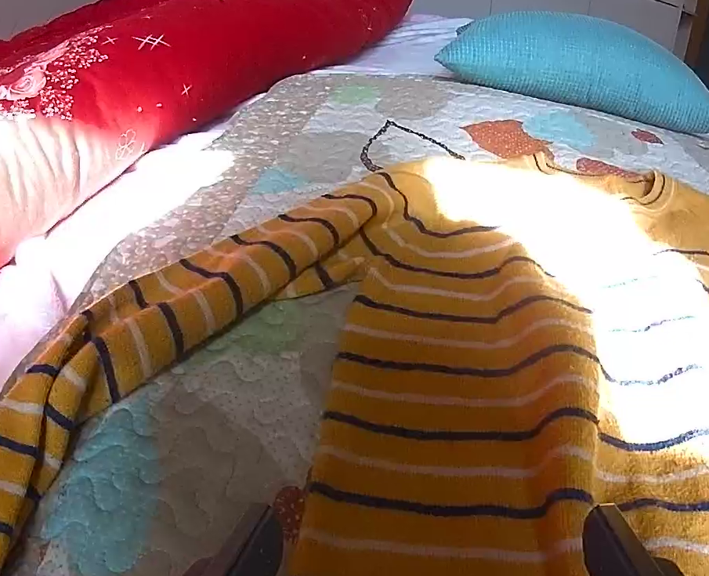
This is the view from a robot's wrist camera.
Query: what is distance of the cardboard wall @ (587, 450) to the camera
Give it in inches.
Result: not in this picture
Query: What is the distance between the camera and point (590, 320)? Give it in inches.
Result: 9.6
Query: Distance, point (222, 77) to the patterned quilt @ (164, 452)? Give it in inches.
Result: 19.5
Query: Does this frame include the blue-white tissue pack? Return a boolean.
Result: false
Query: Does the photo show a blue pillow? Return a boolean.
Result: true
Query: At which pixel can you see the yellow sweater, and how far away, in inches?
Result: (478, 405), 8.7 in
Query: Tell me the distance between point (469, 261) and point (19, 404). Give it in inches.
Result: 10.9
